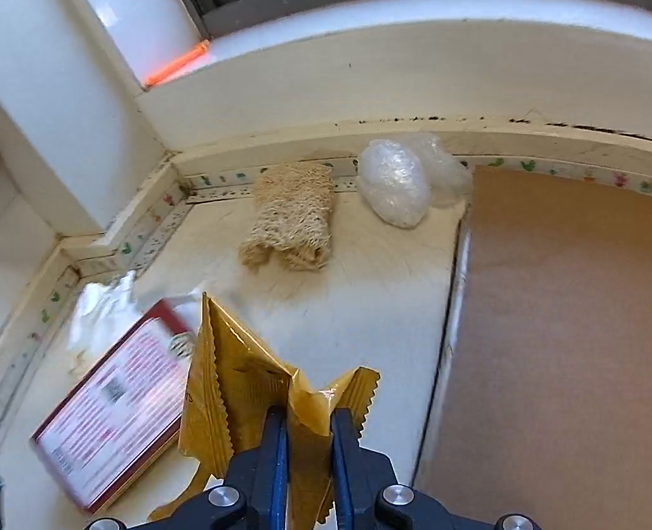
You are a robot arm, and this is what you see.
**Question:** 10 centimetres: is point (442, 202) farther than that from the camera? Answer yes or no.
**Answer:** yes

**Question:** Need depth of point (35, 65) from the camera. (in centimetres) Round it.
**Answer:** 21 centimetres

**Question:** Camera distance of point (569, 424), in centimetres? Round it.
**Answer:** 13 centimetres

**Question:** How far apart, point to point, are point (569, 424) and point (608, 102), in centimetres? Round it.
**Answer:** 20 centimetres

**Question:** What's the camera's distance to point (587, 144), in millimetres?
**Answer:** 207 millimetres

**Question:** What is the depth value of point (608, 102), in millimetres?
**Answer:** 191 millimetres

